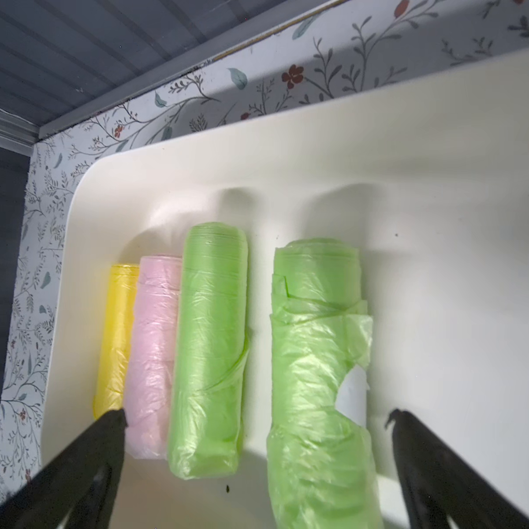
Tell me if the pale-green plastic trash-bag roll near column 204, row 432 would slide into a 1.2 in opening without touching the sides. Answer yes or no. no
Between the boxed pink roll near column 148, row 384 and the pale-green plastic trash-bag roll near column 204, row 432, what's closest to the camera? It's the pale-green plastic trash-bag roll.
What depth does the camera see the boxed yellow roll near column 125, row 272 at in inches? The camera is 9.9 in from the boxed yellow roll near column 125, row 272.
